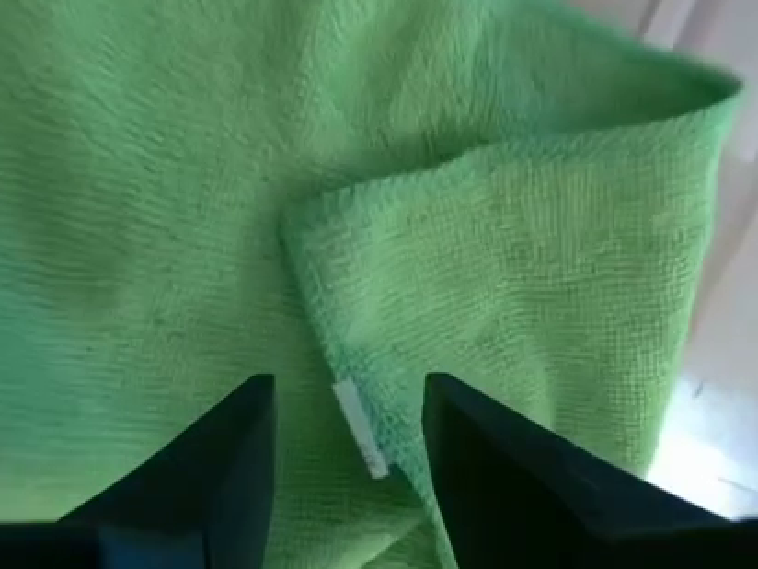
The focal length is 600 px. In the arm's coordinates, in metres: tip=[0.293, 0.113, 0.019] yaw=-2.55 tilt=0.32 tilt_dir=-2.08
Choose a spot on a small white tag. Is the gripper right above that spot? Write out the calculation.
Small white tag: pixel (357, 431)
Going straight down, the gripper lands at: (307, 352)
Offset right in the picture ≈ 0.012 m
Offset up in the picture ≈ -0.019 m
Picture right, in the arm's axes = (cos(yaw), sin(yaw)) = (cos(-2.55), sin(-2.55)) = (-0.830, -0.558)
Picture up, in the arm's axes = (-sin(yaw), cos(yaw)) = (0.558, -0.830)
Move = offset right · picture right + offset up · picture up = 0.012 · (-0.830, -0.558) + (-0.019) · (0.558, -0.830) = (-0.021, 0.009) m
New position = tip + move = (0.293, 0.113) + (-0.021, 0.009) = (0.272, 0.122) m
Distance to move = √((-0.021)² + 0.009²) = 0.023 m
Lined up (within 0.02 m)? 0.023 ≥ 0.02, so no
